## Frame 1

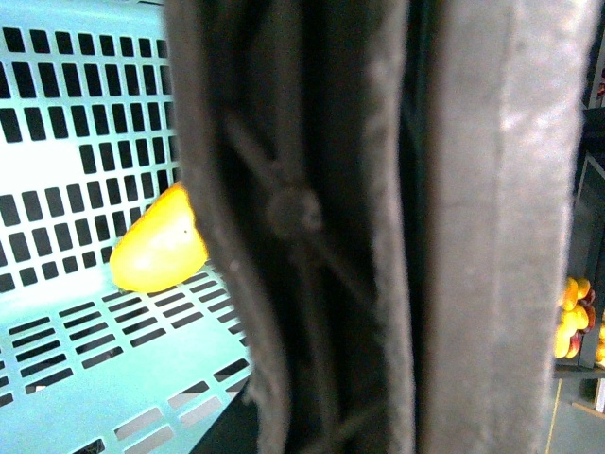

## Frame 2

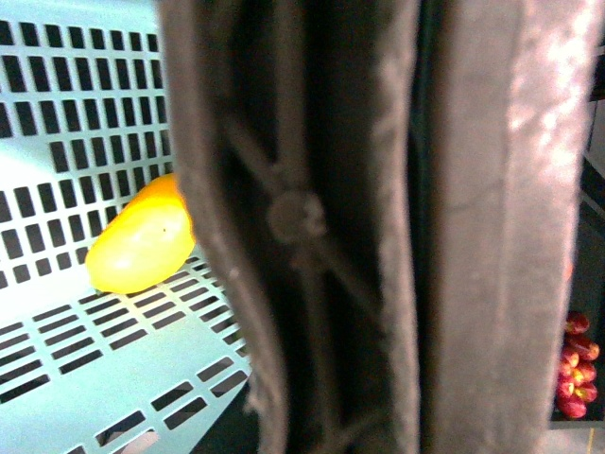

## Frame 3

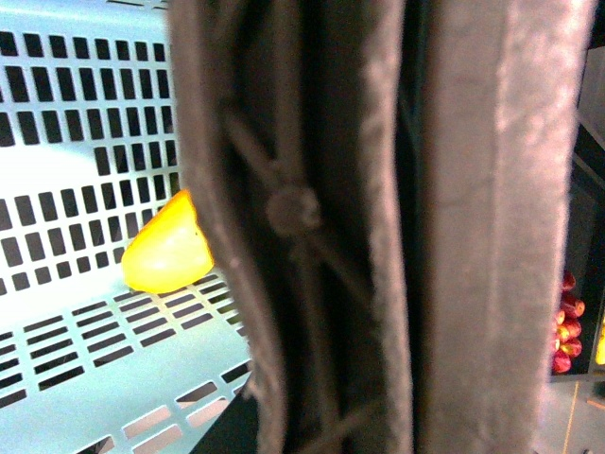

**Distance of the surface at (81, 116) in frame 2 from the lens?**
24.7 centimeters

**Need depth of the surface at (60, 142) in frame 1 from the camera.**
25.2 centimeters

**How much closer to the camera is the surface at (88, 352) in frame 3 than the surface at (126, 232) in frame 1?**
5.6 centimeters

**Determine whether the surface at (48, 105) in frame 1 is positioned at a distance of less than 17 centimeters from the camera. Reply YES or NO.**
NO

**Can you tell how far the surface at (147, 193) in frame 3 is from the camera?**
29.7 centimeters

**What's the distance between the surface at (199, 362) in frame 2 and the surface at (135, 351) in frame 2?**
4.3 centimeters

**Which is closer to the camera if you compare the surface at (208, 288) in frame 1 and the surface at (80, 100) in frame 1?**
the surface at (80, 100) in frame 1

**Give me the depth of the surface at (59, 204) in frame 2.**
25.3 centimeters

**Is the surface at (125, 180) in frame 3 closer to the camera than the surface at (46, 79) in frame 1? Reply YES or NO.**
NO

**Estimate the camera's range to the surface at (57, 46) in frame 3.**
23.4 centimeters

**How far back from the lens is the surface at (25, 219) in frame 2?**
24.3 centimeters

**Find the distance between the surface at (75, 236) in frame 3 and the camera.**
27.5 centimeters

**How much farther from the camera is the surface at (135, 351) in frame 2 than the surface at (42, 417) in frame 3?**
3.8 centimeters

